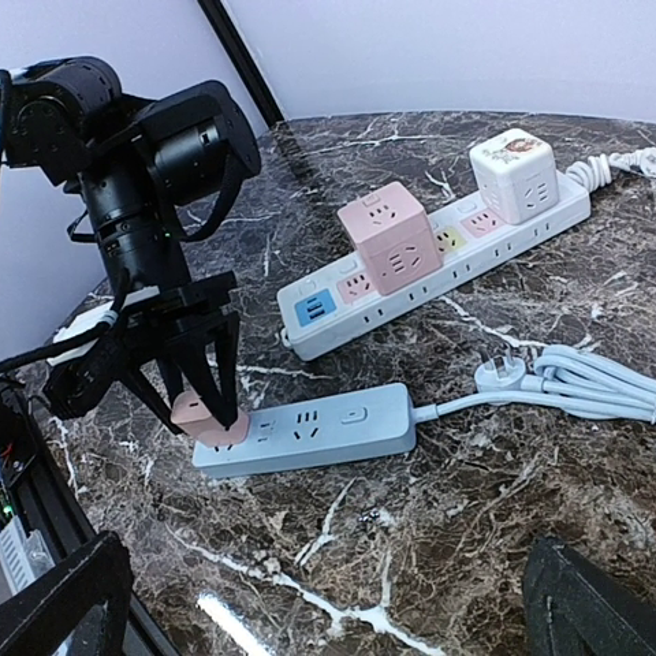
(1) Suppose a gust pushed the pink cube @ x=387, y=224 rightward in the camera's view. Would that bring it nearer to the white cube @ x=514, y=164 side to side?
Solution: yes
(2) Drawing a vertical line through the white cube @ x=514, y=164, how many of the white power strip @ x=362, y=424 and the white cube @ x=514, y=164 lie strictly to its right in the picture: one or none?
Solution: none
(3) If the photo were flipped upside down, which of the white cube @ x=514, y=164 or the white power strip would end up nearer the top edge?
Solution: the white power strip
